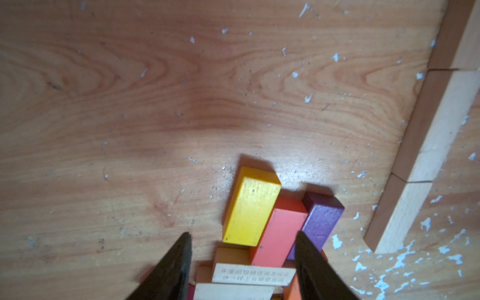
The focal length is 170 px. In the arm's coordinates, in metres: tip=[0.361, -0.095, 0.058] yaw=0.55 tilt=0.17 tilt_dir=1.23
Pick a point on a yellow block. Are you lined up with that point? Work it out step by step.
Yellow block: at (250, 208)
Where the gripper would land: (238, 204)
Gap right in the image ≈ 0.009 m
Gap up in the image ≈ -0.004 m
Image right, in the arm's axes = (cos(yaw), sin(yaw)) = (cos(0.55), sin(0.55)) = (0.853, 0.523)
Image up, in the arm's axes = (-sin(yaw), cos(yaw)) = (-0.523, 0.853)
Move = gap right × image right + gap up × image up = 0.009 × (0.853, 0.523) + (-0.004) × (-0.523, 0.853) = (0.010, 0.001) m
Target = tip + move = (0.361, -0.095) + (0.010, 0.001) = (0.371, -0.094) m
Length of the move = √(0.010² + 0.001²) = 0.010 m
Lined up (within 0.02 m)? 0.010 < 0.02, so yes
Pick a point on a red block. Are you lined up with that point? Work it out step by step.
Red block: at (281, 233)
Where the gripper would land: (238, 204)
Gap right in the image ≈ 0.035 m
Gap up in the image ≈ -0.032 m
Image right, in the arm's axes = (cos(yaw), sin(yaw)) = (cos(0.55), sin(0.55)) = (0.853, 0.523)
Image up, in the arm's axes = (-sin(yaw), cos(yaw)) = (-0.523, 0.853)
Move = gap right × image right + gap up × image up = 0.035 × (0.853, 0.523) + (-0.032) × (-0.523, 0.853) = (0.047, -0.009) m
Target = tip + move = (0.361, -0.095) + (0.047, -0.009) = (0.408, -0.104) m
Length of the move = √(0.047² + (-0.009)²) = 0.048 m
Lined up (within 0.02 m)? 0.048 ≥ 0.02, so no
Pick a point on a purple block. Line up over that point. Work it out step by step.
Purple block: at (320, 221)
Where the gripper would land: (238, 204)
Gap right in the image ≈ 0.066 m
Gap up in the image ≈ -0.022 m
Image right, in the arm's axes = (cos(yaw), sin(yaw)) = (cos(0.55), sin(0.55)) = (0.853, 0.523)
Image up, in the arm's axes = (-sin(yaw), cos(yaw)) = (-0.523, 0.853)
Move = gap right × image right + gap up × image up = 0.066 × (0.853, 0.523) + (-0.022) × (-0.523, 0.853) = (0.068, 0.016) m
Target = tip + move = (0.361, -0.095) + (0.068, 0.016) = (0.429, -0.079) m
Length of the move = √(0.068² + 0.016²) = 0.070 m
Already lined up (within 0.02 m)? 0.070 ≥ 0.02, so no
